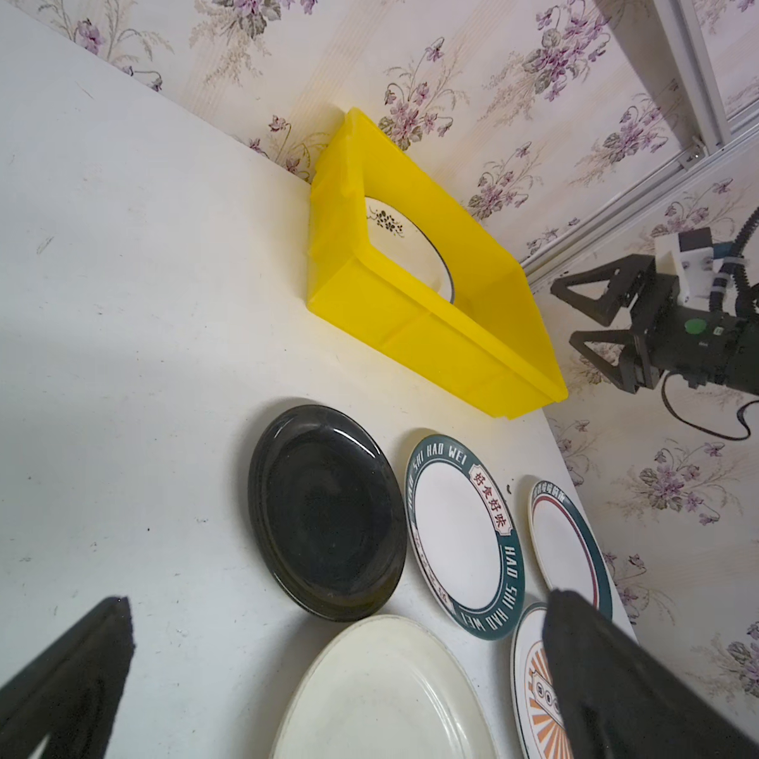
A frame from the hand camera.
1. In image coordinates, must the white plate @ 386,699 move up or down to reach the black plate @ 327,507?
Up
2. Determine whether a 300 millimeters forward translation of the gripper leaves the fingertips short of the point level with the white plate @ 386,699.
No
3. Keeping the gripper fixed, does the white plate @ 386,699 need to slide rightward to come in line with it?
No
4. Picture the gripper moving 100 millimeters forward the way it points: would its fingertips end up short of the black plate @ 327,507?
Yes
